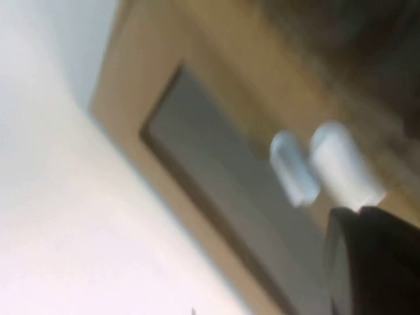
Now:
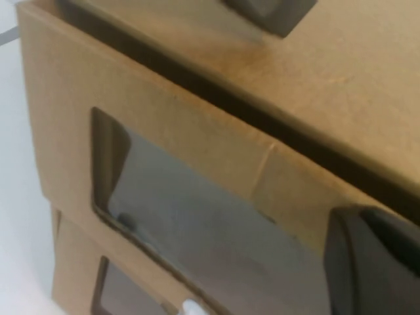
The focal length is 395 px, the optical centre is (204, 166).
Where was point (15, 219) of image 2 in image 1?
[37, 20]
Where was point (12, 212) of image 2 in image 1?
[34, 11]
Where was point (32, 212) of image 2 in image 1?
[57, 18]
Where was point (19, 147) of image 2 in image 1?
out of view
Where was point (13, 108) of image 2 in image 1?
out of view
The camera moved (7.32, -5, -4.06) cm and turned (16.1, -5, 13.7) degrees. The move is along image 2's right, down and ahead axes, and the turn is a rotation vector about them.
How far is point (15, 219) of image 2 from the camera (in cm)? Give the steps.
Same point in image 1: (37, 20)
Lens distortion: small
With the camera's turn undone = (37, 20) rotated by (-16.1, 5, -13.7) degrees = (68, 174)
Disparity in x = 68 − 15 = 53 px
Pixels from centre = 68 − 204 = -136 px
Depth = (focal length × move right − pixels from centre × move ahead) / disparity = (395 × 7.32 − (-136) × (-4.06)) / 53 = (2891.4 − 552.16) / 53 = 2339.24 / 53 = 44.1 cm
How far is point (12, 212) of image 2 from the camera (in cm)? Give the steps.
Same point in image 1: (34, 11)
Lens distortion: small
With the camera's turn undone = (34, 11) rotated by (-16.1, 5, -13.7) degrees = (65, 167)
Disparity in x = 65 − 12 = 53 px
Pixels from centre = 65 − 204 = -139 px
Depth = (focal length × move right − pixels from centre × move ahead) / disparity = (395 × 7.32 − (-139) × (-4.06)) / 53 = (2891.4 − 564.34) / 53 = 2327.06 / 53 = 43.9 cm
